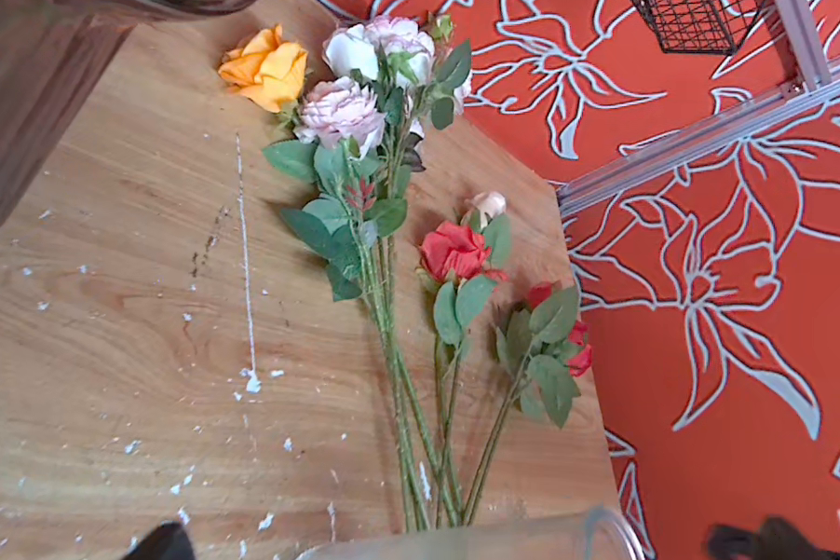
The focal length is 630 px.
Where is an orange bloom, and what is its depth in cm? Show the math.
Position in the image: (264, 69)
Edge pixels: (242, 95), (295, 42)
Span in the image = √((295 − 242)² + (95 − 42)²) = 75 px
Actual span ≈ 5.4 cm
Distance = focal length × actual span / span in the image = 630 × 5.4 / 75 = 45.4 cm
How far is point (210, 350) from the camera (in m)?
0.385
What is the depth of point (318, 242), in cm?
46.6
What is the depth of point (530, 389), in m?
0.639
